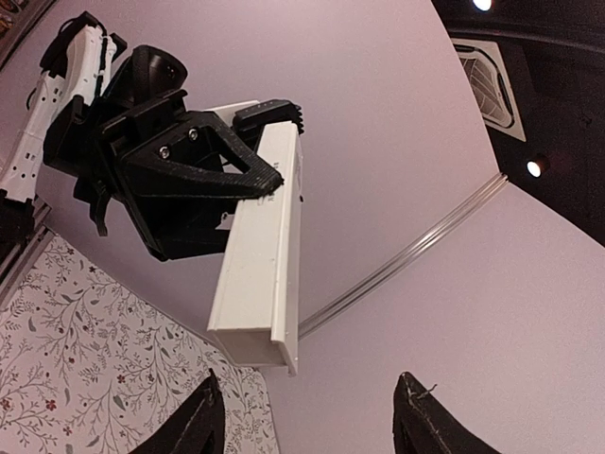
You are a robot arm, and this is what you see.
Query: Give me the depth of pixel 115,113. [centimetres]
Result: 22.1
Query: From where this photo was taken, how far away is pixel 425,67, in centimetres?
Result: 61.8
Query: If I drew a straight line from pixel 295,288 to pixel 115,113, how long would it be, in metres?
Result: 0.215
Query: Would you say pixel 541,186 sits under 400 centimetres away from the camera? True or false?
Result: True.
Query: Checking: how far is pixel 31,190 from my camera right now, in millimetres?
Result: 351
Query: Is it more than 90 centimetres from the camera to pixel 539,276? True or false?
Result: False.
